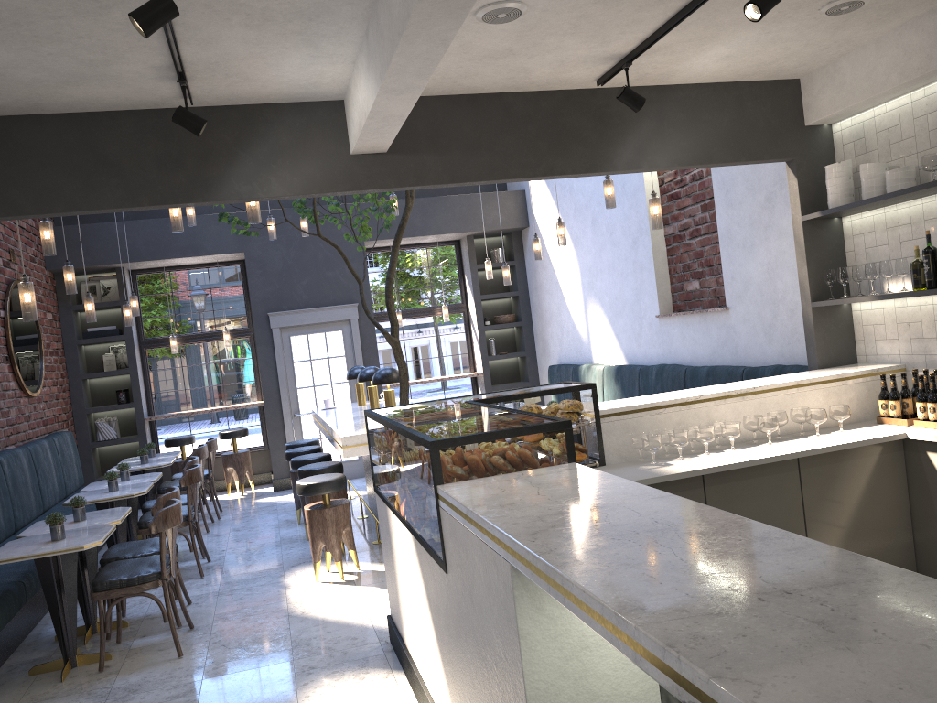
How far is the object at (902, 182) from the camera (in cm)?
458.4
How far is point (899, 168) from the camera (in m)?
4.544
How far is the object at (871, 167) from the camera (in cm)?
476.3
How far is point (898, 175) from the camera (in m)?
4.552
